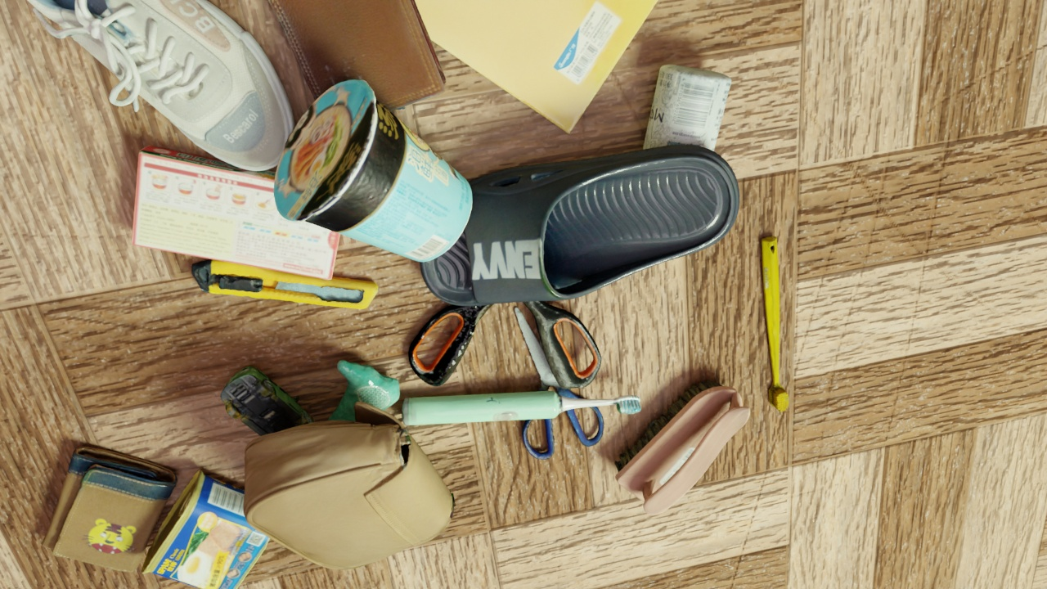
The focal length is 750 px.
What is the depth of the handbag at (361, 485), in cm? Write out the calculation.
Edge pixels: (244, 499), (453, 499)
Actual size across the line of sight ≈ 18.3 cm
Size in pixels = 453 − 244 = 209 px
Depth = focal length × actual size ÷ size in pixels = 750 × 18.3 ÷ 209 = 65.7 cm
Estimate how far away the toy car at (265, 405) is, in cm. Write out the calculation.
Edge pixels: (239, 370), (304, 424)
Actual size across the line of sight ≈ 7.5 cm
Size in pixels = √((304 − 239)² + (424 − 370)²) = 85 px
Depth = focal length × actual size ÷ size in pixels = 750 × 7.5 ÷ 85 = 66.2 cm
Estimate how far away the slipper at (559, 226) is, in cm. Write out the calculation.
Edge pixels: (420, 264), (735, 220)
Actual size across the line of sight ≈ 25.0 cm
Size in pixels = √((735 − 420)² + (264 − 220)²) = 318 px
Depth = focal length × actual size ÷ size in pixels = 750 × 25.0 ÷ 318 = 59.0 cm
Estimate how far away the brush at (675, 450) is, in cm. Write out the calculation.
Edge pixels: (632, 491), (734, 388)
Actual size across the line of sight ≈ 14.3 cm
Size in pixels = √((734 − 632)² + (491 − 388)²) = 145 px
Depth = focal length × actual size ÷ size in pixels = 750 × 14.3 ÷ 145 = 74.0 cm
